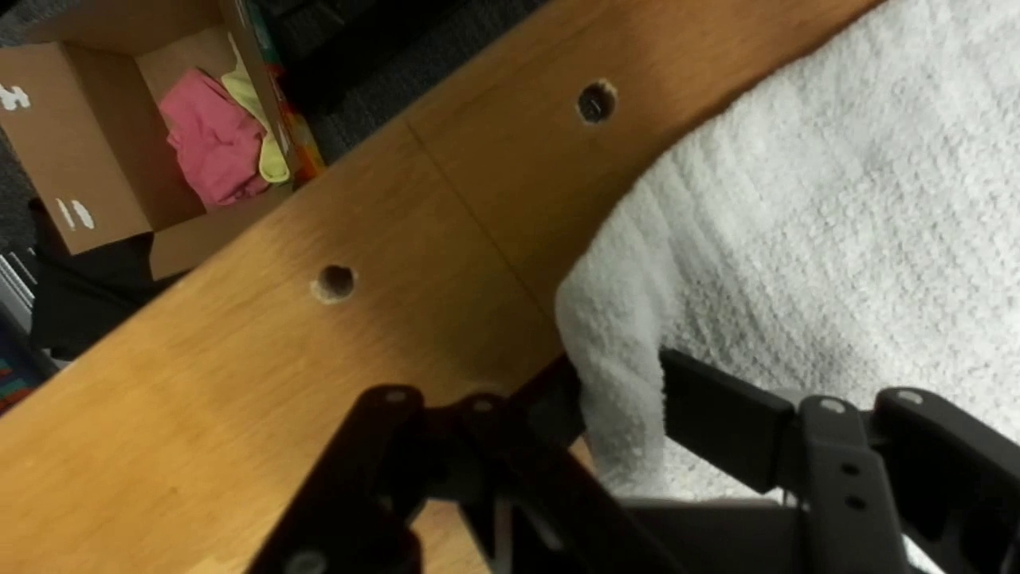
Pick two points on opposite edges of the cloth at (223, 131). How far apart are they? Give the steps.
Physical size ≈ 14.7 cm
Opposite edges: (177, 153), (254, 118)
Apparent size = sqrt((254 - 177)^2 + (153 - 118)^2) = 85 px
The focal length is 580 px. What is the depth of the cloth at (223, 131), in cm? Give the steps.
Depth = focal length * physical size / apparent size = 580 * 14.7 / 85 = 100.3 cm
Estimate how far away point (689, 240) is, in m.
0.141
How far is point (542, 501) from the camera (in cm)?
8.7
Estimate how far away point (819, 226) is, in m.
0.141
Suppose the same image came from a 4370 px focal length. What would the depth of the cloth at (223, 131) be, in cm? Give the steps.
Depth = focal length * physical size / apparent size = 4370 * 14.7 / 85 = 755.8 cm
